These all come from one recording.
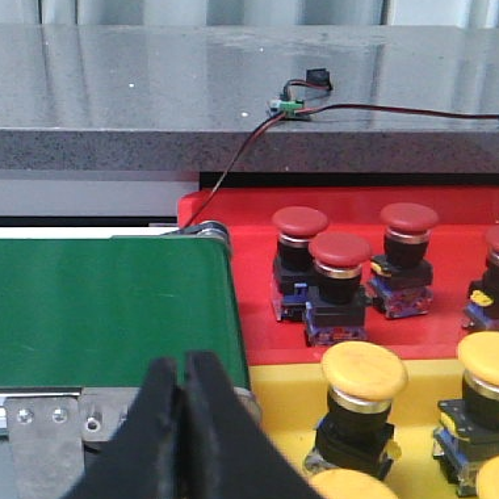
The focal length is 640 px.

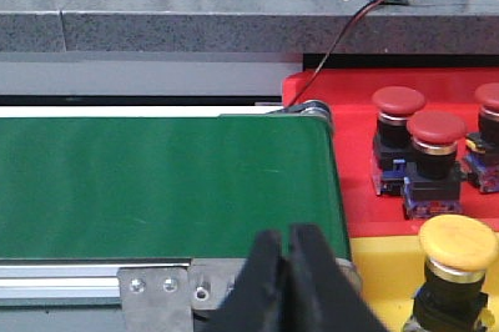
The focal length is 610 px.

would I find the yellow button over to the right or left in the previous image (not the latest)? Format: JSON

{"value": "right"}

